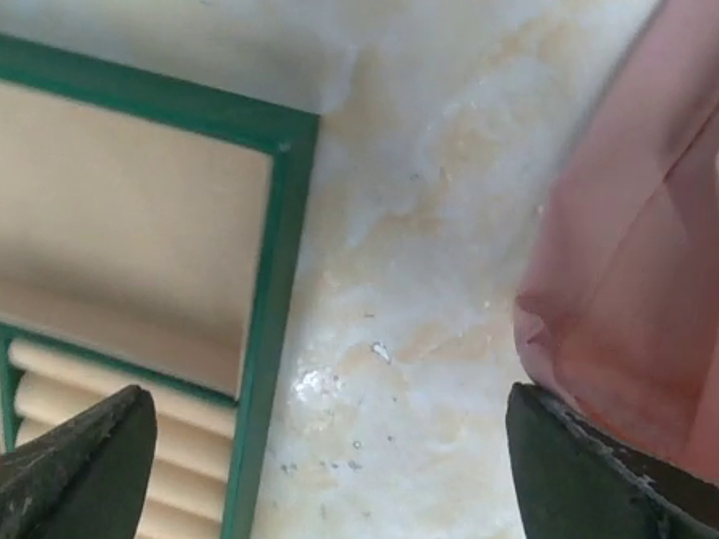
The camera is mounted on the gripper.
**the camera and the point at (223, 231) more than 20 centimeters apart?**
No.

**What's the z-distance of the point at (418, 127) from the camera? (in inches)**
It's roughly 6.0 inches from the lens.

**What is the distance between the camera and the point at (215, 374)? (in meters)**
Approximately 0.171 meters.

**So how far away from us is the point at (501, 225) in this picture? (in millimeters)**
Depth: 156 millimeters.

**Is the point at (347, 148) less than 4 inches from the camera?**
No.

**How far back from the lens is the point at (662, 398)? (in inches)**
I'd say 6.3 inches.

